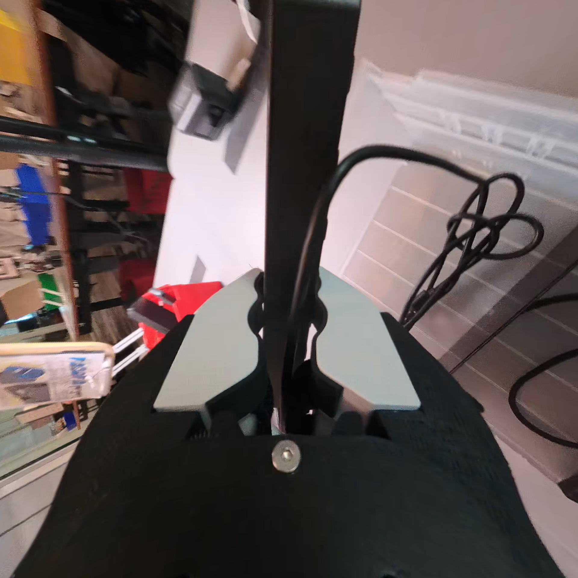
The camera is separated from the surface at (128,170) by 1763mm.
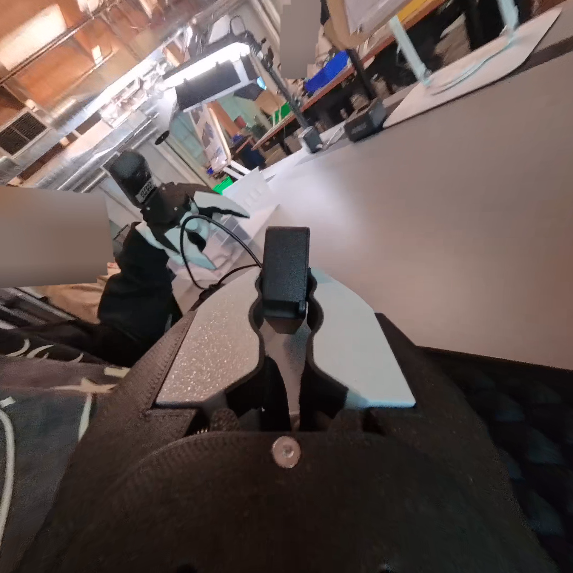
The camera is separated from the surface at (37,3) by 2932mm.
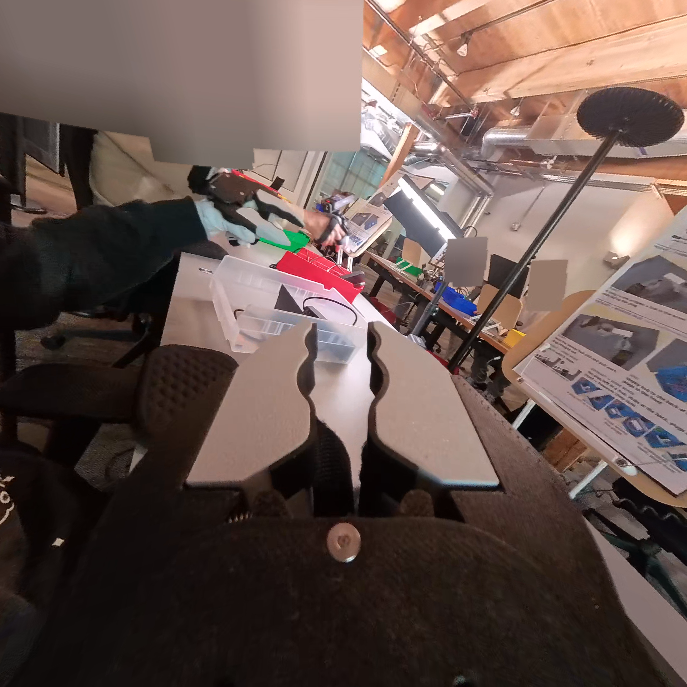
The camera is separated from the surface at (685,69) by 2247mm.
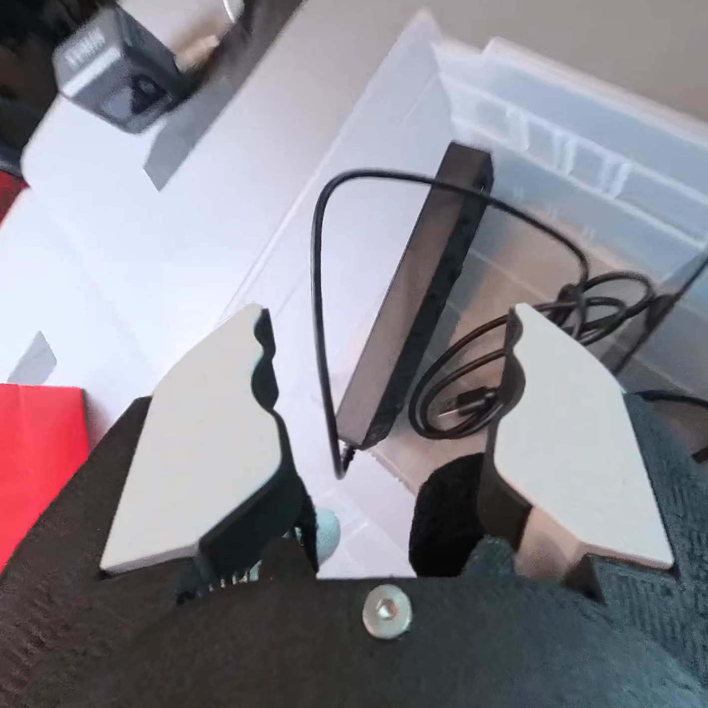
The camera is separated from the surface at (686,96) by 193mm.
